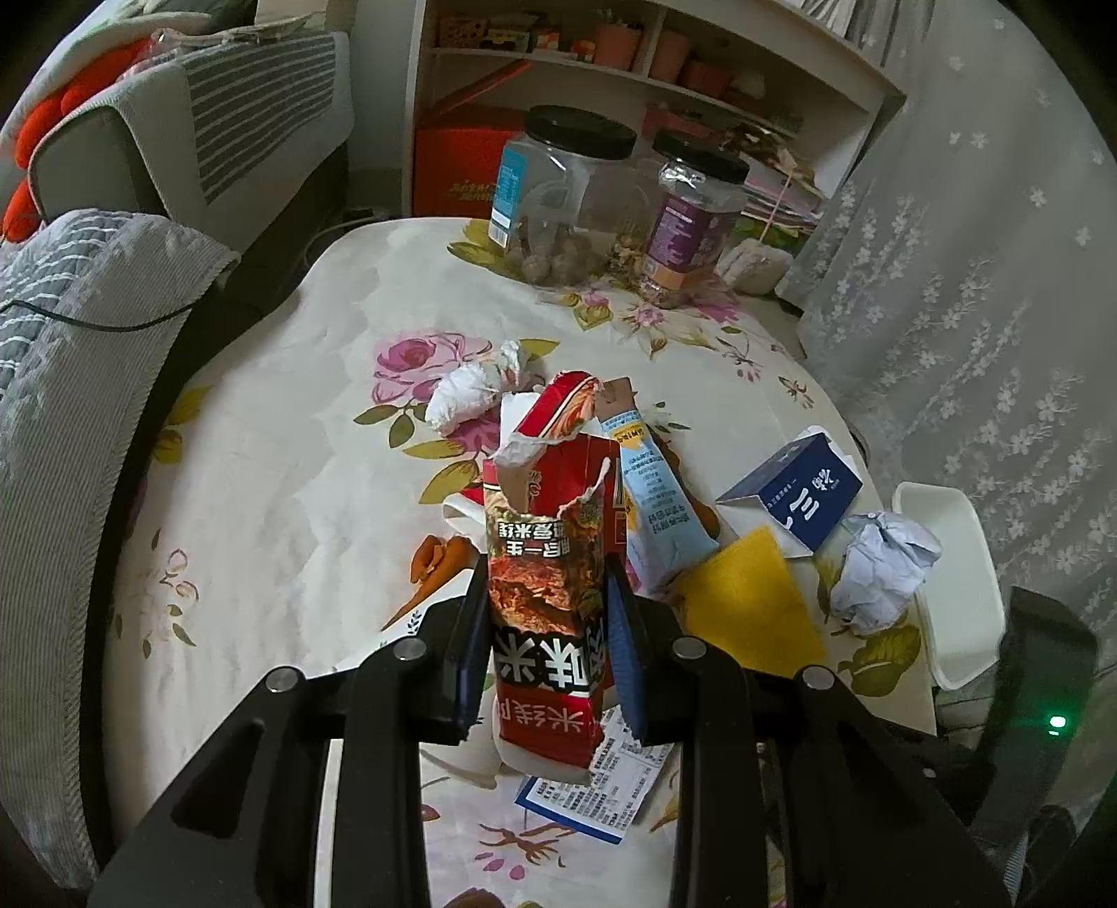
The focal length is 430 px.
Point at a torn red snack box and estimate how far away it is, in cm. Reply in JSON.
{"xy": [552, 506], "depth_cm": 9.6}
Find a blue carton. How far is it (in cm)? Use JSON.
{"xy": [804, 483], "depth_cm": 26.0}
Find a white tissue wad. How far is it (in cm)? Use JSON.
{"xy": [890, 556], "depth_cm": 22.9}
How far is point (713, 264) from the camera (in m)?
0.397
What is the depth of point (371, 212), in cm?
82.2
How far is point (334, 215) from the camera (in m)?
0.810
